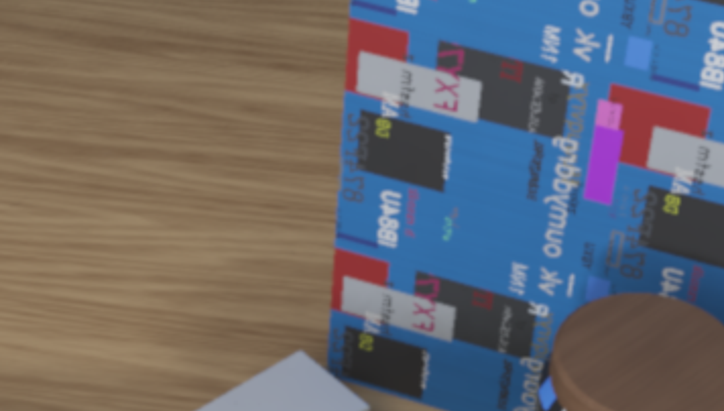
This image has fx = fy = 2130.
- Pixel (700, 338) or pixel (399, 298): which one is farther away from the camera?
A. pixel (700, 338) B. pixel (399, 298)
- B. pixel (399, 298)
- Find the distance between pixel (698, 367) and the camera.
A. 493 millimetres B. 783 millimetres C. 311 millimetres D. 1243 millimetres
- B. 783 millimetres
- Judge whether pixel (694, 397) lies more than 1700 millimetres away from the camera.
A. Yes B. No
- B. No
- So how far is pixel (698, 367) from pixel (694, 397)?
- 16 millimetres
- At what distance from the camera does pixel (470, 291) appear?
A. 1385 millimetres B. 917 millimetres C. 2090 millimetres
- B. 917 millimetres
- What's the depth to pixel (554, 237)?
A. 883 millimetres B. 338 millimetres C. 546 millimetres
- A. 883 millimetres
